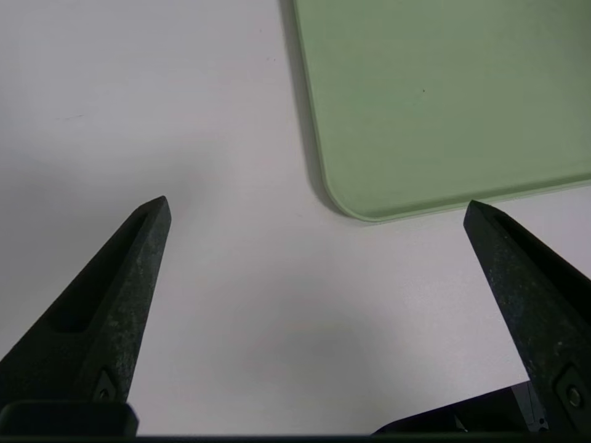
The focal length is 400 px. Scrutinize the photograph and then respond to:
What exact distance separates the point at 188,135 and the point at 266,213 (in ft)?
0.229

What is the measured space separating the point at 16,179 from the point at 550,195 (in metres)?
0.371

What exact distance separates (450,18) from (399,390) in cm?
27.1

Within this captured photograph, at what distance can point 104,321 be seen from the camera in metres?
0.074

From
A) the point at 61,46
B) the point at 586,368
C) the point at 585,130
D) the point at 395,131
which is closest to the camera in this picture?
the point at 586,368

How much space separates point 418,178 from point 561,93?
0.143m

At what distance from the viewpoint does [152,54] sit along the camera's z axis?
24.6 cm

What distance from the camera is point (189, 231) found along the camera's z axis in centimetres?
24.8

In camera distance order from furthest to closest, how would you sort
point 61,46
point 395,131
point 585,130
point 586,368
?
point 585,130 → point 395,131 → point 61,46 → point 586,368

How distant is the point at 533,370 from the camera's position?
89 millimetres

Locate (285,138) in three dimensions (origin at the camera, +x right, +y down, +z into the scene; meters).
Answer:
(-0.007, -0.055, 0.264)

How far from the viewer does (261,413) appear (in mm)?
255

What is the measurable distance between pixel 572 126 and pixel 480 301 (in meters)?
0.158

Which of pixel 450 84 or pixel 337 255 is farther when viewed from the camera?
pixel 450 84

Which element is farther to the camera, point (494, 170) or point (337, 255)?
point (494, 170)

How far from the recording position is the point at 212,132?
9.96 inches

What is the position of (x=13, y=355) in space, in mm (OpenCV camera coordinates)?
(-49, 23, 67)

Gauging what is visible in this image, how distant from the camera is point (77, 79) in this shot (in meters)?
0.235

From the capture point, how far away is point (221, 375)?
25.0 centimetres

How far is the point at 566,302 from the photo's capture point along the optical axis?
0.266ft

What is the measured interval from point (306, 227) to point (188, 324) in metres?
0.097

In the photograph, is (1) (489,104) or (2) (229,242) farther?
(1) (489,104)

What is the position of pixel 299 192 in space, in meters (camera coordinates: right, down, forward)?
(0.002, -0.019, 0.265)
